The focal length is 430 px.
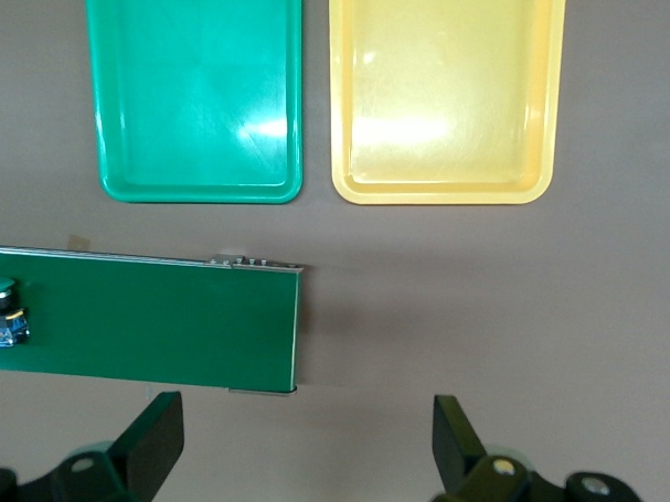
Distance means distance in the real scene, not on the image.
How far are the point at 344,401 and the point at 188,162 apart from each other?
38.1cm

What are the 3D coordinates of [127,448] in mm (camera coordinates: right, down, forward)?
(-56, 53, 115)

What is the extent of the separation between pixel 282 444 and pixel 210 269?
0.926ft

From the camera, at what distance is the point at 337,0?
19.15 inches

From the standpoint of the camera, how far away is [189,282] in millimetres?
499

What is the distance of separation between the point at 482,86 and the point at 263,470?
59.7cm

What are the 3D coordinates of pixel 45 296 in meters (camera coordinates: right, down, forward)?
(-0.345, 0.054, 0.510)

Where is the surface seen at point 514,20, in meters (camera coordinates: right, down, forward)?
(0.215, -0.276, 0.502)

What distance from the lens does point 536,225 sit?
540 millimetres

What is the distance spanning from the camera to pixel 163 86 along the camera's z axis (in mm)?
534

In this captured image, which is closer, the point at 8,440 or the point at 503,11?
the point at 503,11

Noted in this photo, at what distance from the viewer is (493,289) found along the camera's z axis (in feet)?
1.82

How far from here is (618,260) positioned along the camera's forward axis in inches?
21.36

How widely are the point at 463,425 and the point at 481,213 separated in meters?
0.45

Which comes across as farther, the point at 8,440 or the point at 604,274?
the point at 8,440

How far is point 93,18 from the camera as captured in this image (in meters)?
0.50

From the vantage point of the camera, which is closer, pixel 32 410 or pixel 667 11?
pixel 667 11

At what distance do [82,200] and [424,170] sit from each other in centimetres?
44.7

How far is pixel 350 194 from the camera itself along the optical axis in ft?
1.72

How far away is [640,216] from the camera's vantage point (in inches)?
20.96

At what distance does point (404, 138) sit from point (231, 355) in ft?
1.12
